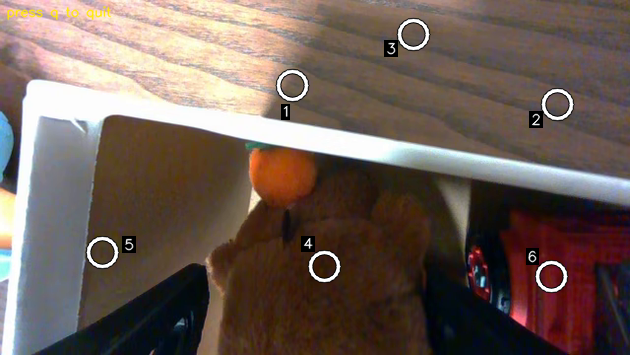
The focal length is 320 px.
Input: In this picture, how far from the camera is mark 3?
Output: about 5.2 inches
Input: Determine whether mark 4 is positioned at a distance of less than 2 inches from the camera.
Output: no
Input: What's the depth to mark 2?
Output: about 4.9 inches
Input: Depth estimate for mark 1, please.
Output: about 5.7 inches
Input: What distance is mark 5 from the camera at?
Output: about 2.6 inches
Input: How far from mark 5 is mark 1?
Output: about 4.1 inches
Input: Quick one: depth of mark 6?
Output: about 3.6 inches
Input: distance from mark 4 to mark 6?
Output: about 2.6 inches
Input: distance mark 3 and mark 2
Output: about 2.5 inches
